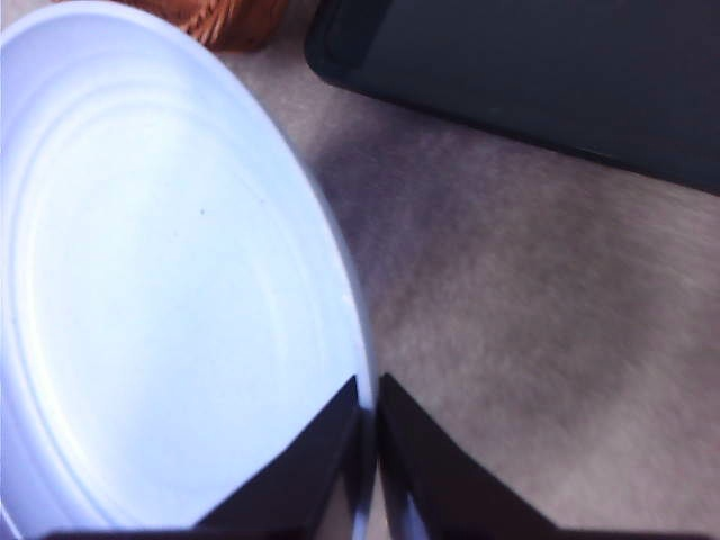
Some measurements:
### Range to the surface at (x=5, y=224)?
18.6 centimeters

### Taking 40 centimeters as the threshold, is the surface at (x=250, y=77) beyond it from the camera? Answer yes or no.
no

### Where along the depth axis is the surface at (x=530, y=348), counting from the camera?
22.3 centimeters

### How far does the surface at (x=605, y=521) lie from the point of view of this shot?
20.0 centimeters

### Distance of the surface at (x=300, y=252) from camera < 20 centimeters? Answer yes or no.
yes

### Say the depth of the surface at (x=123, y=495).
18.3 centimeters

